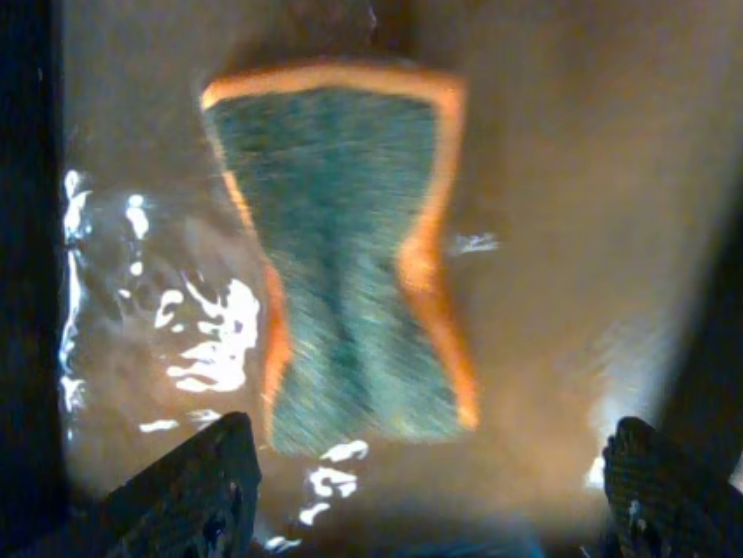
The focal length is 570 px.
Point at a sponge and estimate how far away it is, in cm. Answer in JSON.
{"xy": [333, 132], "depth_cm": 11.9}
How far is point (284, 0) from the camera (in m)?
0.13
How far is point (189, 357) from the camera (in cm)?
16.1
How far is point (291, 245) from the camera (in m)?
0.13
